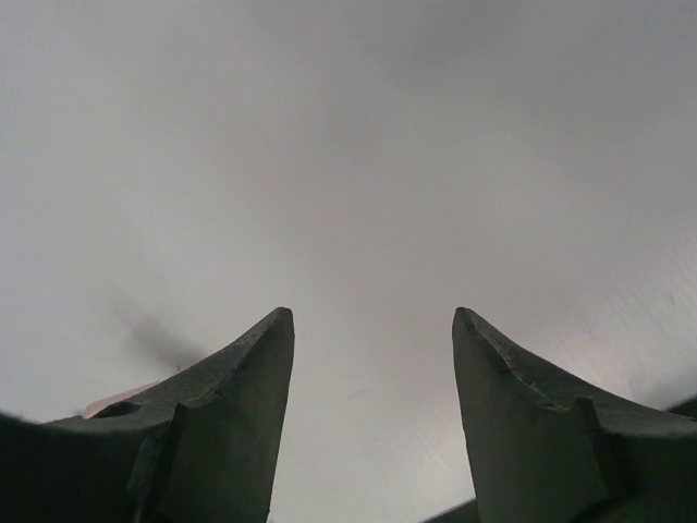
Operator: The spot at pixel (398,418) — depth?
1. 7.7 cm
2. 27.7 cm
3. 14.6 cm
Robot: 2. 27.7 cm
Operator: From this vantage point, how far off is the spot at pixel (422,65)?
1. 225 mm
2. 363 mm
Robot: 1. 225 mm
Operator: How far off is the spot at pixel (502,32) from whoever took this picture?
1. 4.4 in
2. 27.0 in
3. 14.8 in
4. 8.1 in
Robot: 4. 8.1 in
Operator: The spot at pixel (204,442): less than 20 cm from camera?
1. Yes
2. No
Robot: 1. Yes
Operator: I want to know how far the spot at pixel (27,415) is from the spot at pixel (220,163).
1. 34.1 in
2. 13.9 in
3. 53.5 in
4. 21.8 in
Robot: 2. 13.9 in
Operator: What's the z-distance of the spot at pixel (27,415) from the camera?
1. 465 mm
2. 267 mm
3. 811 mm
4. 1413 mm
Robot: 1. 465 mm
